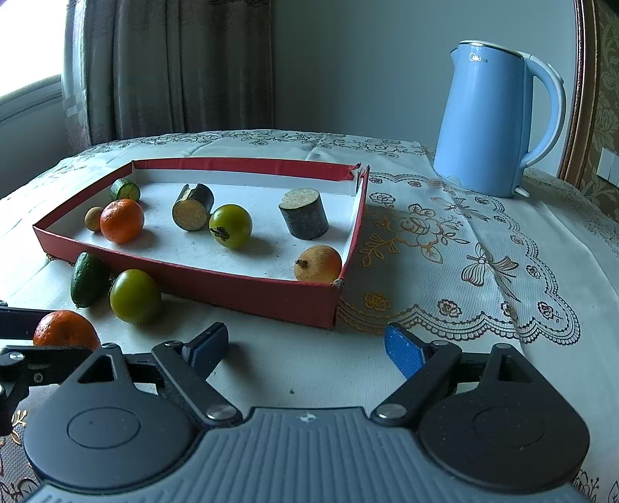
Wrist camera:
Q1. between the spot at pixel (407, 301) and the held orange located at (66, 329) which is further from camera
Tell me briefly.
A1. The spot at pixel (407, 301), I'd say.

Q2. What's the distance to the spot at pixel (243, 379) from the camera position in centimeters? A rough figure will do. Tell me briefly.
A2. Close to 14 cm.

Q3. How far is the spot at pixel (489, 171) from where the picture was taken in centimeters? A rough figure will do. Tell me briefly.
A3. Somewhere near 34 cm.

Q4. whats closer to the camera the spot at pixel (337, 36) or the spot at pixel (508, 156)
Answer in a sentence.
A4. The spot at pixel (508, 156) sits closer.

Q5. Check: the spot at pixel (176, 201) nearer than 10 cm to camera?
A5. No.

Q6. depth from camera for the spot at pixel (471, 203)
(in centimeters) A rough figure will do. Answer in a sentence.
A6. I'd say 33 cm.

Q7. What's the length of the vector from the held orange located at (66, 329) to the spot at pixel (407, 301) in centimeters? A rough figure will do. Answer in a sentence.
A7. I'd say 21 cm.

